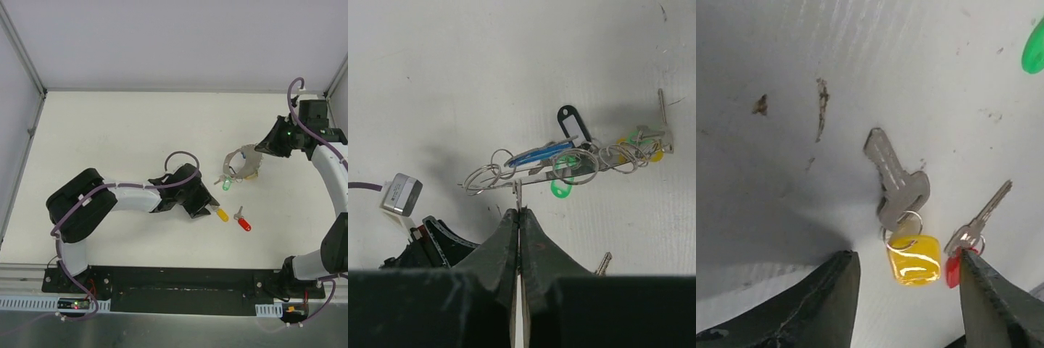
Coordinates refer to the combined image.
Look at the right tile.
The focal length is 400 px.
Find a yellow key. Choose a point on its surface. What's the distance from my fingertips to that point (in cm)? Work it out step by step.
Where the fingertips would meet: pixel (905, 256), depth ≈ 14.9 cm
Yellow key: pixel (912, 258), depth ≈ 16.7 cm
Forward = object depth - fingertip depth = 16.7 - 14.9 = 1.8 cm
Right of the fingertips ≈ 0.2 cm
Down from the fingertips ≈ 0.3 cm
Distance = √(forward² + right² + down²) = √(1.8² + 0.2² + 0.3²) = 1.8 cm
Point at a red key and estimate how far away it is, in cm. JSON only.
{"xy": [972, 231], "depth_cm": 22.5}
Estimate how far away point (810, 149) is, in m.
0.100
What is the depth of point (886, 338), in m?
0.238
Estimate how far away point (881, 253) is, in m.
0.164
